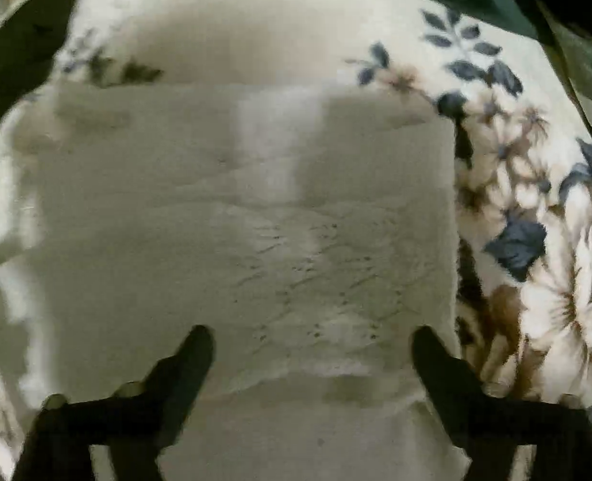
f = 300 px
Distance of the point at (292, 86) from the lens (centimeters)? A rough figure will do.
21 cm

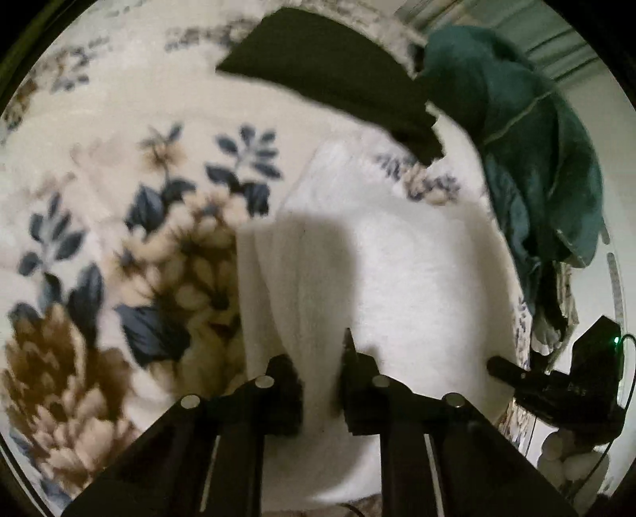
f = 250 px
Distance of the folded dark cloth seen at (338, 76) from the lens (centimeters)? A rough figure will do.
23 cm

